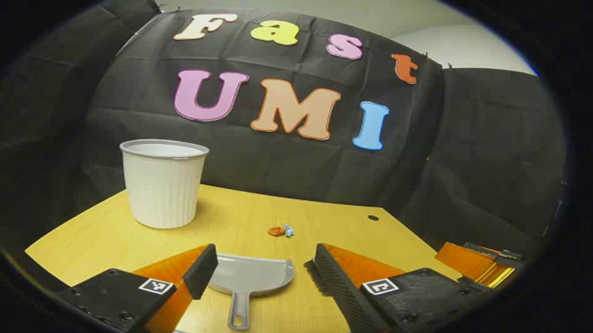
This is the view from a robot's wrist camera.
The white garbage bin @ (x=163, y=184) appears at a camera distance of 36.0 cm.
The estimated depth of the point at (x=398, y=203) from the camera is 97.3 cm.
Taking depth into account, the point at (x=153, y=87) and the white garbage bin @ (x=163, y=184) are 57.6 cm apart.
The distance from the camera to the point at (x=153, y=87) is 61.5 cm.
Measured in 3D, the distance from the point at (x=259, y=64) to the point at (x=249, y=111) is 23.0 cm.
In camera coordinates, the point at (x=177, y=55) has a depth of 61.0 cm.
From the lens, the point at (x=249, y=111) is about 73.9 cm away.
